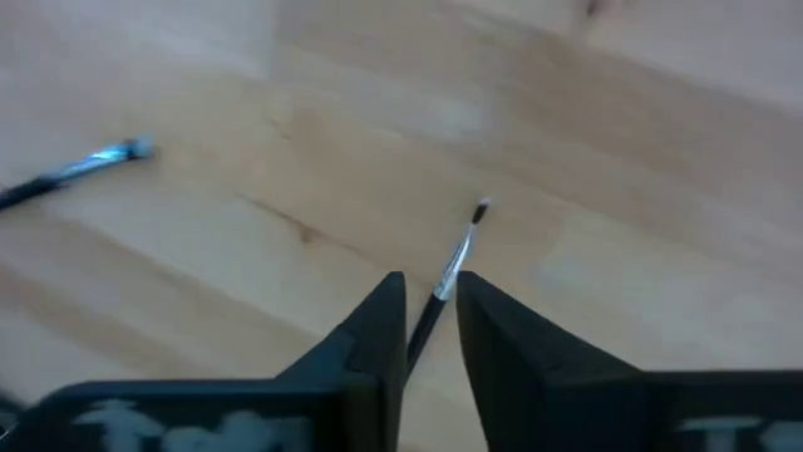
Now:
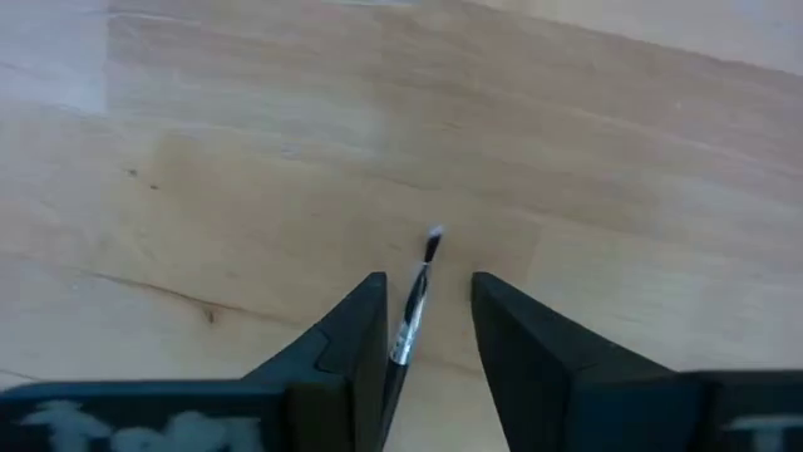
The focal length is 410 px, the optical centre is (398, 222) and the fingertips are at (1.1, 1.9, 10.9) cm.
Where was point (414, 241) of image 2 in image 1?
[468, 207]
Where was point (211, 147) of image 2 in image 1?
[333, 114]
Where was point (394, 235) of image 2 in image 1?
[454, 200]
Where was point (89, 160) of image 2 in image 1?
[246, 110]
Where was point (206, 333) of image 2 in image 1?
[300, 251]
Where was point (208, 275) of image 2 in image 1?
[311, 207]
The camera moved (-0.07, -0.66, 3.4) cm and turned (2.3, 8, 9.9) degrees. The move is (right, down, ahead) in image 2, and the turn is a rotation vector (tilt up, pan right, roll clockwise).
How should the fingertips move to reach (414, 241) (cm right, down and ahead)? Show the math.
Same point in image 1: (468, 207)
Lens distortion: small
Without the rotation = (468, 207) rotated by (-2.3, -8, -9.9) degrees = (408, 217)
Shift in y = 217 - 241 = -24 px
Pixels from centre = 217 - 222 = -5 px
Depth = (focal length * move down - pixels from centre * move ahead) / shift = (410 * (-0.66) - (-5) * 3.4) / (-24) = (-270.6 - (-17)) / (-24) = -253.6 / (-24) = 10.6 cm
Right of the camera = (x - centre x) * depth / focal length = (414 - 398) * 10.6 / 410 = 0.4 cm
Down from the camera = (y - centre y) * depth / focal length = (241 - 222) * 10.6 / 410 = 0.5 cm
Offset = (right, down, depth) - fingertips = (0.4, 0.5, 10.6) - (1.1, 1.9, 10.9) = (-0.7, -1.4, -0.3) cm
Between the fingers? maybe
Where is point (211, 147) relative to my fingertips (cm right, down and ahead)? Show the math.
Same point in image 1: (333, 114)
Lens distortion: small
Without the rotation = (333, 114) rotated by (-2.3, -8, -9.9) degrees = (257, 146)
Shift in x = 257 - 211 = 46 px
Pixels from centre = 257 - 398 = -141 px
Depth = (focal length * move right - pixels from centre * move ahead) / shift = (410 * (-0.07) - (-141) * 3.4) / 46 = (-28.7 - (-479.4)) / 46 = 450.7 / 46 = 9.8 cm
Right of the camera = (x - centre x) * depth / focal length = (211 - 398) * 9.8 / 410 = -4.5 cm
Down from the camera = (y - centre y) * depth / focal length = (147 - 222) * 9.8 / 410 = -1.8 cm
Offset = (right, down, depth) - fingertips = (-4.5, -1.8, 9.8) - (1.1, 1.9, 10.9) = (-5.6, -3.7, -1.1) cm
Between the fingers? no
